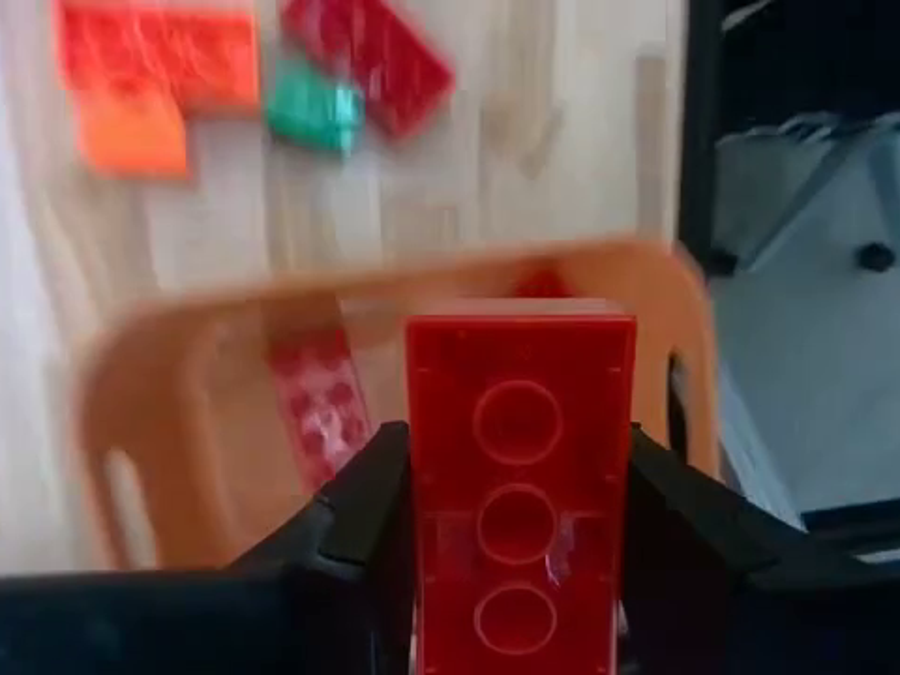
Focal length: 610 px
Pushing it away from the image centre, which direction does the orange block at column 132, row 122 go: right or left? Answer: left
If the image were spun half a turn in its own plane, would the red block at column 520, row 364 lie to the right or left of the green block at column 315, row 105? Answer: left
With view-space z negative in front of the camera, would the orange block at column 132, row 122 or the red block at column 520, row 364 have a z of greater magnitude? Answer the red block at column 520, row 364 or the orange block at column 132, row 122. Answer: the orange block
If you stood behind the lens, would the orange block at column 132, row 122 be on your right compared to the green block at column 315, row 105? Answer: no
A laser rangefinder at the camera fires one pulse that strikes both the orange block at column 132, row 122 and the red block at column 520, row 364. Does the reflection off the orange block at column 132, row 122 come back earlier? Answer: no
